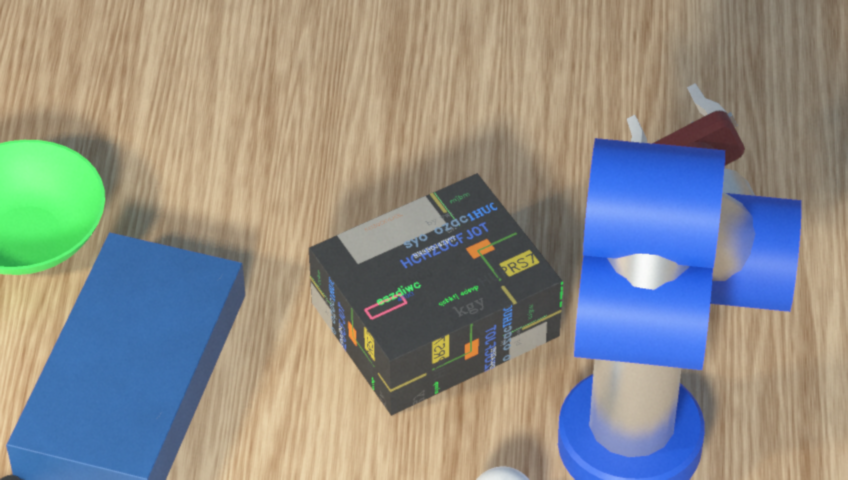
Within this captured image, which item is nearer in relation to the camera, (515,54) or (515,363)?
(515,363)

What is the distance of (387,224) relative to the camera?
227.5cm

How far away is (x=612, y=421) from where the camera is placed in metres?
2.139

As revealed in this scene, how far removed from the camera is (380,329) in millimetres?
2200

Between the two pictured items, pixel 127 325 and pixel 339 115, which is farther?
pixel 339 115

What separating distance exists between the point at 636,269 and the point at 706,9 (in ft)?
2.010

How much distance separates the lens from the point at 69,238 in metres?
2.365

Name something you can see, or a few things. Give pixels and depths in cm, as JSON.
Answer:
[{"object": "box", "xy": [435, 293], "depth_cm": 222.5}]

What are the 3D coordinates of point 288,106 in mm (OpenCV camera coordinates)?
(-133, -131, 2478)

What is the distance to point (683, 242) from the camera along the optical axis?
199.4 cm

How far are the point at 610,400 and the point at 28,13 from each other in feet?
2.620

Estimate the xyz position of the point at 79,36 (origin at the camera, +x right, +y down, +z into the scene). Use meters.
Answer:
(-0.346, -0.205, 2.540)

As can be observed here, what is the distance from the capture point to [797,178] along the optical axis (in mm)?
2416

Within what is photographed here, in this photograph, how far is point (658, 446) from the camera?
216.9cm

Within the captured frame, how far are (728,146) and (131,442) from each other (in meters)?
0.586

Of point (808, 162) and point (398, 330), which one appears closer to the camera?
point (398, 330)

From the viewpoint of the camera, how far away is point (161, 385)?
2202 mm

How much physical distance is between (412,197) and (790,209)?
432 millimetres
